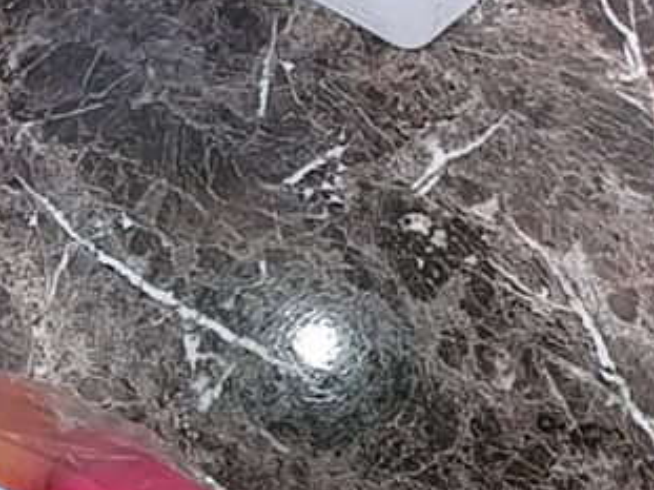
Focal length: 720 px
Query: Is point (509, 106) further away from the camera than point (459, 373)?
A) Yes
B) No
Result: A
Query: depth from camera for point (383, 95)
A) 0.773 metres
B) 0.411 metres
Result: B
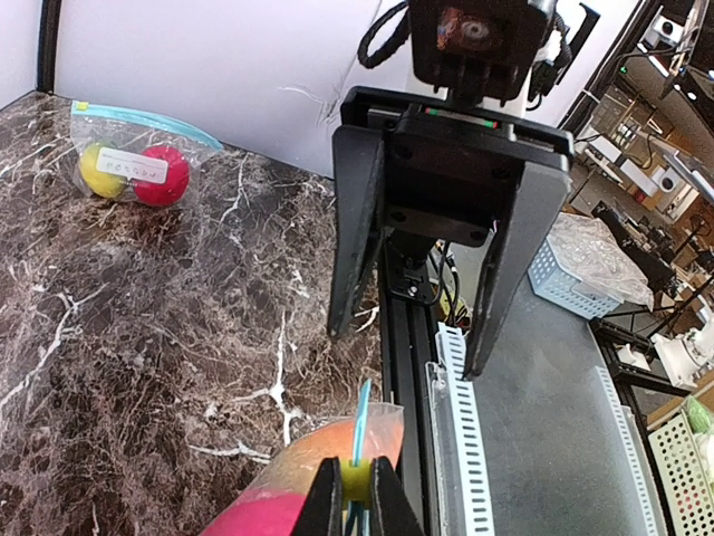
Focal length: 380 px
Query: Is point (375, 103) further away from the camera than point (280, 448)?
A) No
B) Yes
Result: A
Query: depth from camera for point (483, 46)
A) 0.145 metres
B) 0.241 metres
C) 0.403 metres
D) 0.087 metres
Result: D
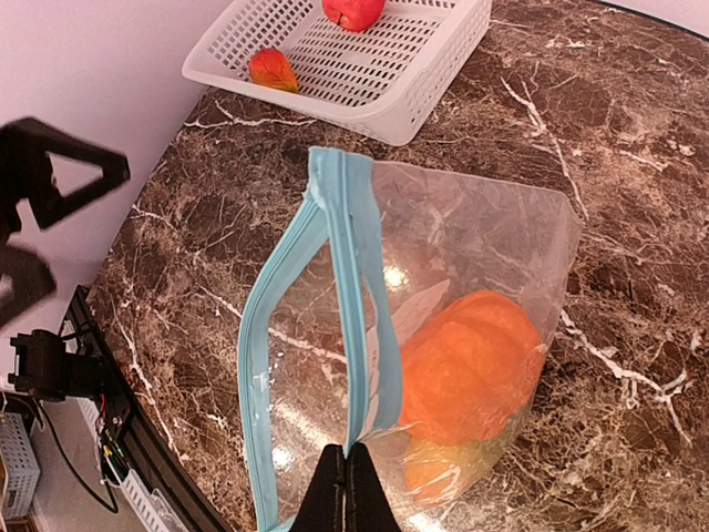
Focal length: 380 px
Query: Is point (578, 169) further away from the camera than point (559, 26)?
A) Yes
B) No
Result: B
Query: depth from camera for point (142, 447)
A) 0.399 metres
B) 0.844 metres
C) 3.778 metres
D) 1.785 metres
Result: A
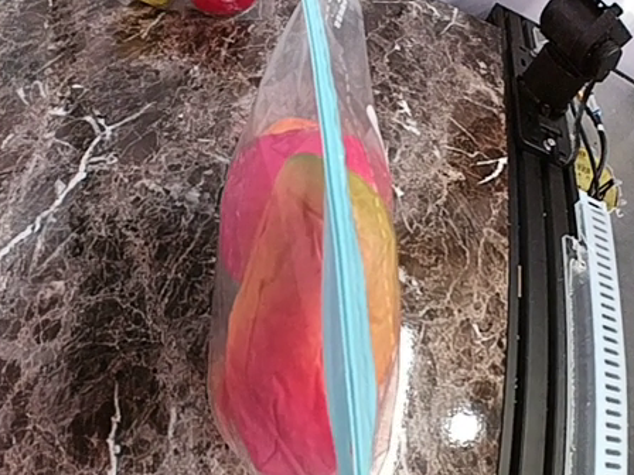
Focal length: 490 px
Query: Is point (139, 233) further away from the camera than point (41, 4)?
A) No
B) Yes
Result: A
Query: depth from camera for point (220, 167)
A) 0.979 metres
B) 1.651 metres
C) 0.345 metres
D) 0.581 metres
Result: C
